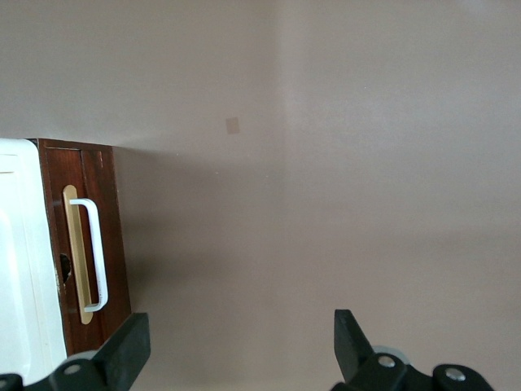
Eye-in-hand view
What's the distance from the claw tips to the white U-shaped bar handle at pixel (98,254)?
approx 14.7 inches
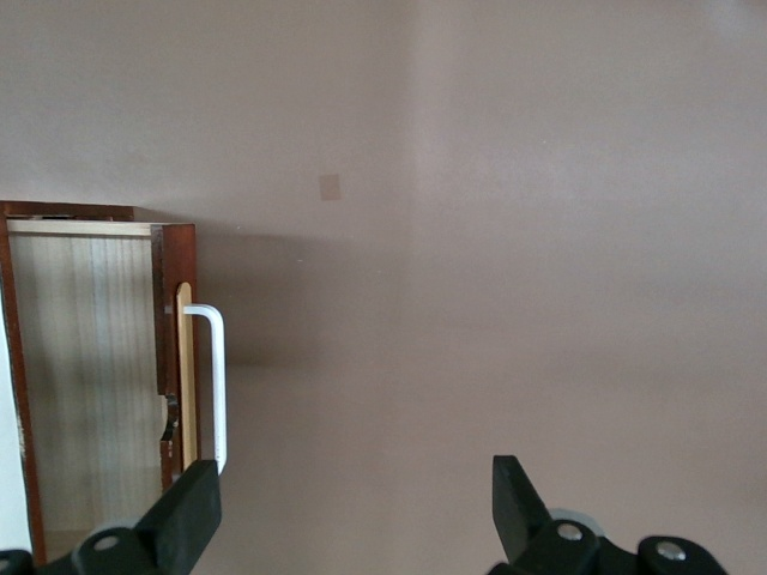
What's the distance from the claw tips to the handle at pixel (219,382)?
approx 11.9 inches
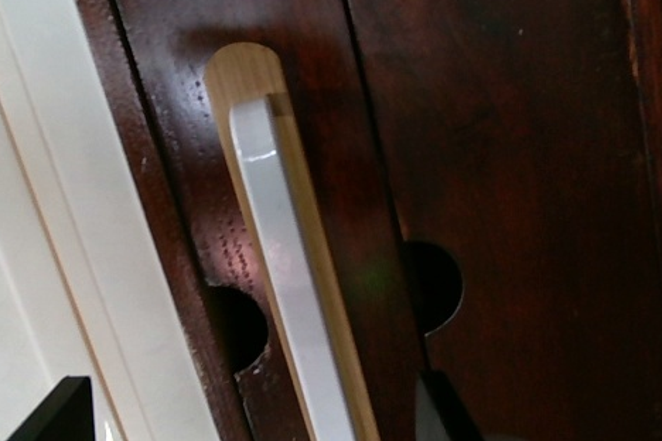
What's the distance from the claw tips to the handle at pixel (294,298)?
approx 1.2 inches
